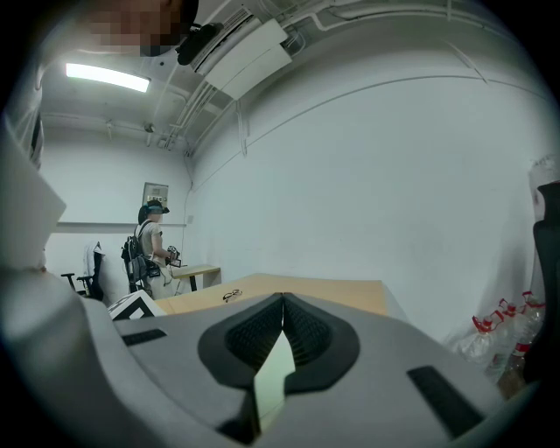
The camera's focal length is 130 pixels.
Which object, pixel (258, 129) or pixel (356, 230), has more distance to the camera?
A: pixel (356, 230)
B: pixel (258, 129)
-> B
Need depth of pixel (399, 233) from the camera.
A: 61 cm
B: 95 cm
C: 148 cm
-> A
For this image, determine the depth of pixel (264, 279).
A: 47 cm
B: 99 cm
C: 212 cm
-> B
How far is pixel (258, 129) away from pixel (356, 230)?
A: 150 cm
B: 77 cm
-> A
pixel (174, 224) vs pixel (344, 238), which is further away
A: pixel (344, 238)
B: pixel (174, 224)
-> B
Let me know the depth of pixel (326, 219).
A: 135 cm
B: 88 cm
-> B
